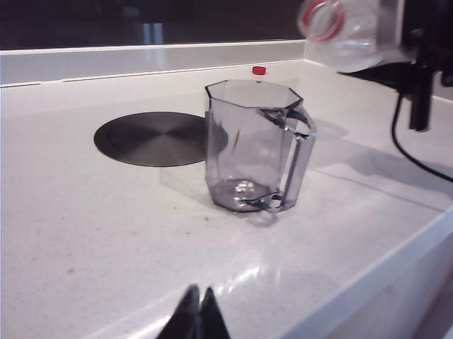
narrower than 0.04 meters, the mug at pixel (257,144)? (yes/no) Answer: no
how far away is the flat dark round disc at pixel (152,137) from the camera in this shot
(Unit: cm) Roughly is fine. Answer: about 41 centimeters
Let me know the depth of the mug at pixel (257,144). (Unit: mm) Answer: about 251 millimeters
